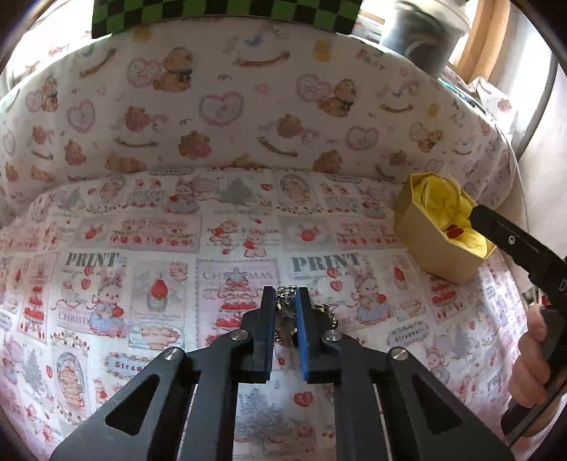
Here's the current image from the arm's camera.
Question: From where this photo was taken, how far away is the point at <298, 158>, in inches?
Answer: approximately 8.0 in

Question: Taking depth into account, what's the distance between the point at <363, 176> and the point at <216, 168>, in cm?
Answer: approximately 16.1 cm

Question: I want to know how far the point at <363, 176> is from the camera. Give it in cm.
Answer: approximately 23.3 cm

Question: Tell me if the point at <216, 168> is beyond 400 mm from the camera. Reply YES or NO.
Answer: NO

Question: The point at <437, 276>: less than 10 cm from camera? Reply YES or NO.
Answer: NO

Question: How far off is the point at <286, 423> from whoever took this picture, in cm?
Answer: approximately 8.5 cm

